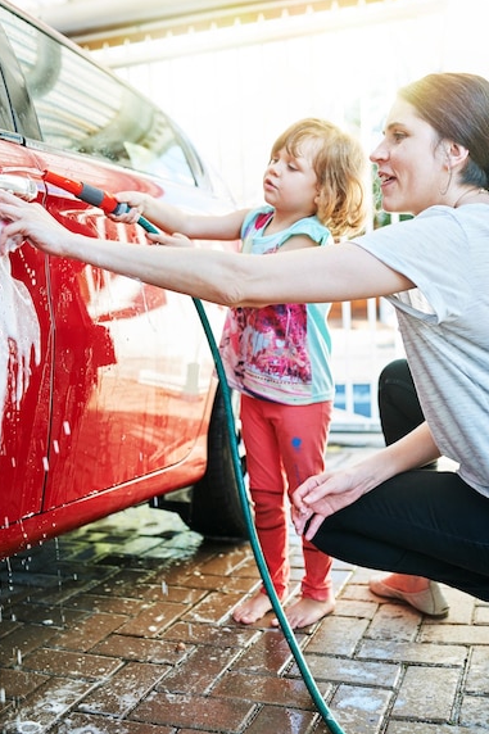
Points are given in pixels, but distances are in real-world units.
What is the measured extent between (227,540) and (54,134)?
1679mm

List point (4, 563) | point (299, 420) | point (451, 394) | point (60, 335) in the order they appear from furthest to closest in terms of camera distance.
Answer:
point (4, 563), point (299, 420), point (60, 335), point (451, 394)

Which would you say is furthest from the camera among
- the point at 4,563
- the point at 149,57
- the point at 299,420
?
the point at 149,57

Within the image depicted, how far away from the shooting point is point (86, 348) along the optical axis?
6.71 ft

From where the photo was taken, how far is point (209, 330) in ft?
6.50

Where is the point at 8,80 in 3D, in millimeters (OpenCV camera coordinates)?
(-574, -697, 2103)

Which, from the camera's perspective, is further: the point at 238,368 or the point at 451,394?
the point at 238,368

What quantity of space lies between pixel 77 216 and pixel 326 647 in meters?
1.29

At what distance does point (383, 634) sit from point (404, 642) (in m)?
0.08

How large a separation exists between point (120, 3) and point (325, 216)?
10.8ft

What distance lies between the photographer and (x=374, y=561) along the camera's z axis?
180cm

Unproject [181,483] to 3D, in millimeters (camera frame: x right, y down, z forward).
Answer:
(-195, 360, 2696)

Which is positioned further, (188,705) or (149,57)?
(149,57)

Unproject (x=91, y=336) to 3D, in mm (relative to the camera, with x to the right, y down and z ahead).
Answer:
(-363, -72, 2065)

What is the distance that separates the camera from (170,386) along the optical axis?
251cm

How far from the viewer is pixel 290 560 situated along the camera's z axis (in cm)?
314

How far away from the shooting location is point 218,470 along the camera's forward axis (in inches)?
119

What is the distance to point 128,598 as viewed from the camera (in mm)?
2695

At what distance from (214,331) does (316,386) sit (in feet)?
1.60

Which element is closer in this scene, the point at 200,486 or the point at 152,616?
the point at 152,616

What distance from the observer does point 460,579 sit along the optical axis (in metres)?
1.76

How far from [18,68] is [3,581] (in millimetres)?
1615

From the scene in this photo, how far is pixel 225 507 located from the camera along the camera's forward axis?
311cm
